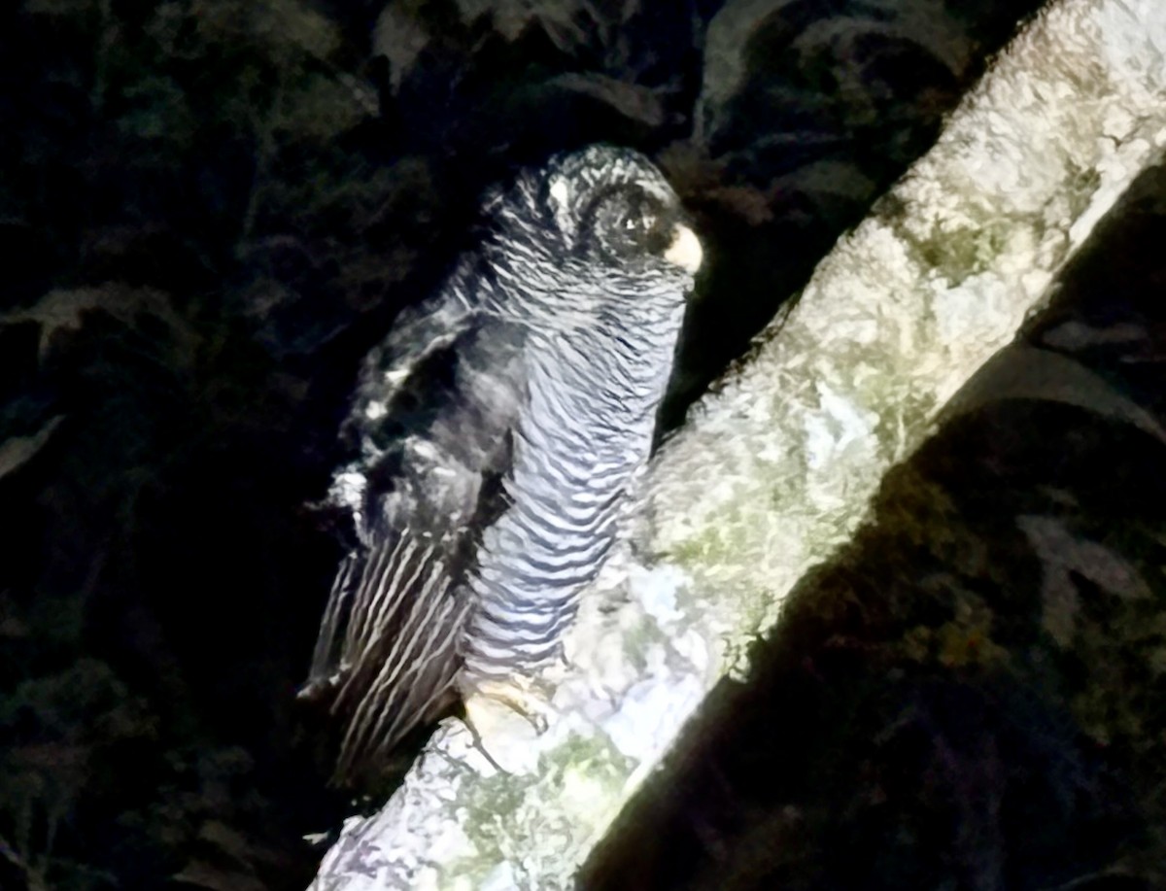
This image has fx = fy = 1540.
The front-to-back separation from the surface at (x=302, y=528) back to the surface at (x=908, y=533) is 179 mm.
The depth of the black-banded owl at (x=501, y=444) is 801 mm.
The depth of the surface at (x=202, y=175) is 777 mm.
